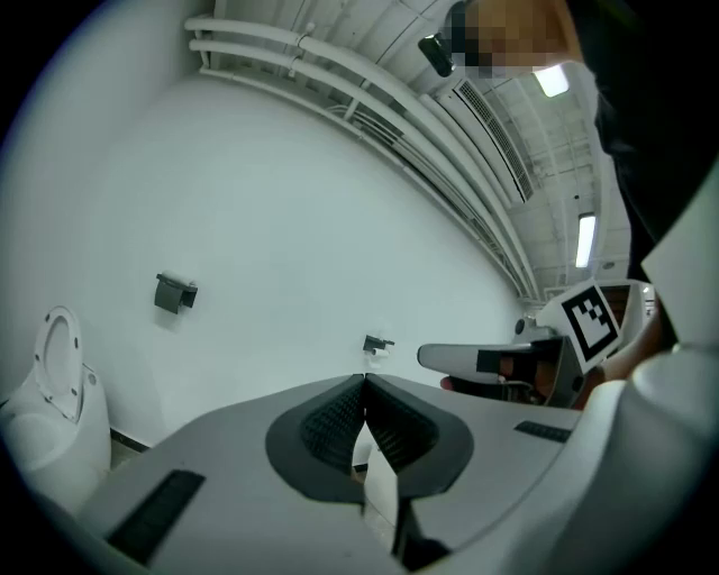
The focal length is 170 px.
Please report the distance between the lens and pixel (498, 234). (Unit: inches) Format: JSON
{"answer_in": 63.9}
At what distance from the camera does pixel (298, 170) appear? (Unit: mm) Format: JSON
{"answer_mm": 863}
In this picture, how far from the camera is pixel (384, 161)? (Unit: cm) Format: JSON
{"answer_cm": 122.2}
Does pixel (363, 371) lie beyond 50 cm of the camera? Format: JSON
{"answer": true}
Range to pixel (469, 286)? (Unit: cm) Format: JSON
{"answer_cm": 170.1}
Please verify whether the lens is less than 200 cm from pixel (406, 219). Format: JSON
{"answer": true}
